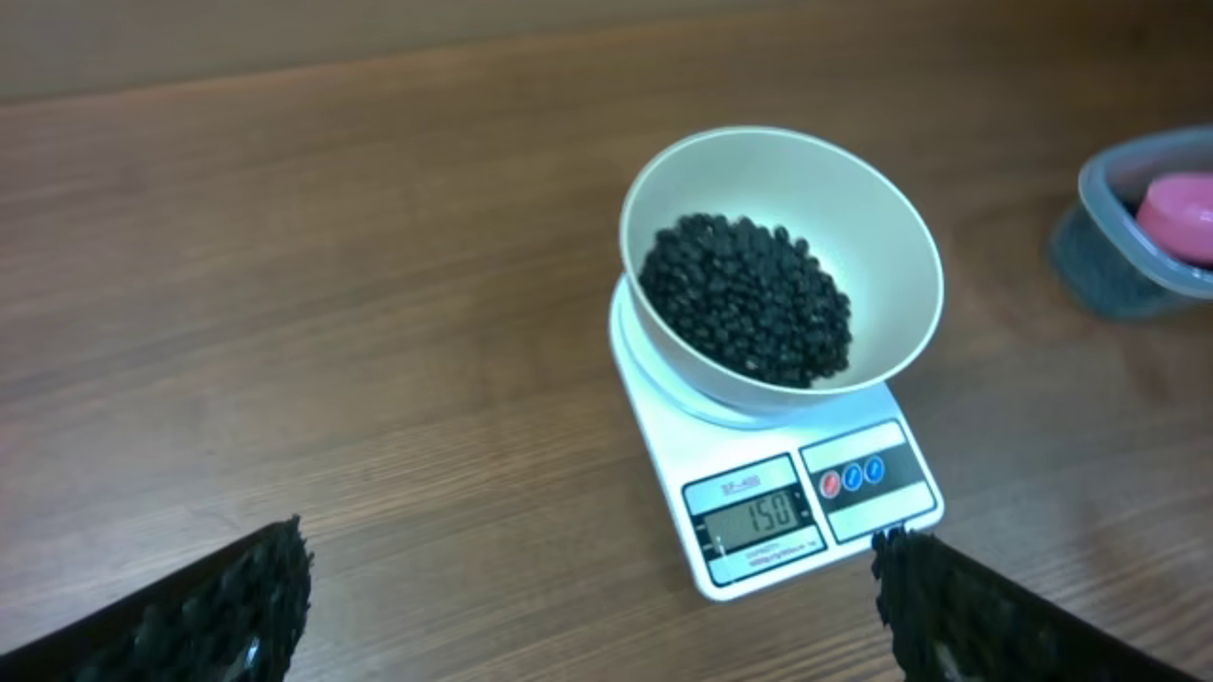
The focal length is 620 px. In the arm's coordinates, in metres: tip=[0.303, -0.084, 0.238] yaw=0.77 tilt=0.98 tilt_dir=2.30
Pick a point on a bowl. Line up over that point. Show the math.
Bowl: pixel (772, 177)
Where the gripper would land: (574, 651)
Offset right in the image ≈ 0.111 m
Offset up in the image ≈ 0.255 m
Image right, in the arm's axes = (cos(yaw), sin(yaw)) = (cos(0.77), sin(0.77)) = (0.718, 0.696)
Image up, in the arm's axes = (-sin(yaw), cos(yaw)) = (-0.696, 0.718)
Move = offset right × image right + offset up × image up = 0.111 × (0.718, 0.696) + 0.255 × (-0.696, 0.718) = (-0.098, 0.260) m
Goal = tip + move = (0.303, -0.084) + (-0.098, 0.260) = (0.205, 0.176) m
Distance to move = √((-0.098)² + 0.260²) = 0.278 m
Already lined up (within 0.02 m)? 0.278 ≥ 0.02, so no
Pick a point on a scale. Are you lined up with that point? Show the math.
Scale: pixel (785, 484)
Where the gripper would land: (574, 651)
Offset right in the image ≈ 0.114 m
Offset up in the image ≈ 0.083 m
Image right, in the arm's axes = (cos(yaw), sin(yaw)) = (cos(0.77), sin(0.77)) = (0.718, 0.696)
Image up, in the arm's axes = (-sin(yaw), cos(yaw)) = (-0.696, 0.718)
Move = offset right × image right + offset up × image up = 0.114 × (0.718, 0.696) + 0.083 × (-0.696, 0.718) = (0.024, 0.139) m
Goal = tip + move = (0.303, -0.084) + (0.024, 0.139) = (0.327, 0.055) m
Distance to move = √(0.024² + 0.139²) = 0.141 m
Lined up (within 0.02 m)? 0.141 ≥ 0.02, so no
